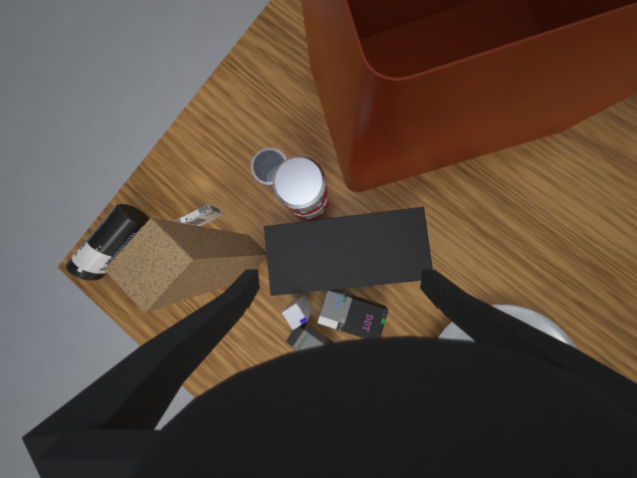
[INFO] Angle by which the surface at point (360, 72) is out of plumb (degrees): 0
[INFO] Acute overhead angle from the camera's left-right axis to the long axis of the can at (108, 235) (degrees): 49
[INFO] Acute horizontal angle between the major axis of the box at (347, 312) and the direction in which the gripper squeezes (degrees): 17
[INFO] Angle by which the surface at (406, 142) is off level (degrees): 90
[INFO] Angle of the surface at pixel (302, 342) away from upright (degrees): 90
